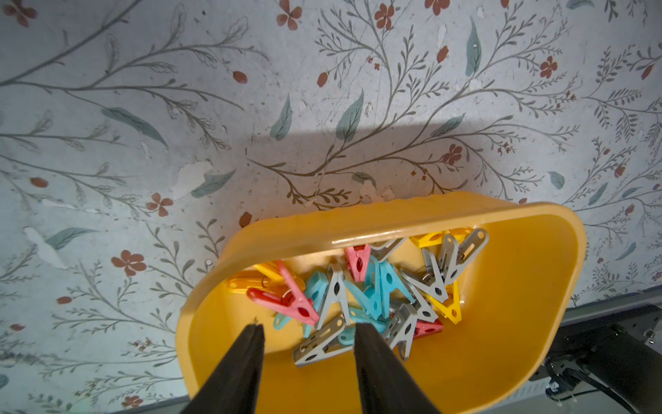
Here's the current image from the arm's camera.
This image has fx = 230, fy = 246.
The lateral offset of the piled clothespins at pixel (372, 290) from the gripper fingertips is 4.7 cm to the right.
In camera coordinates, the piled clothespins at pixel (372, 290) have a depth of 19.1 cm.
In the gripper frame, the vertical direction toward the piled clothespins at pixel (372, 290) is down.
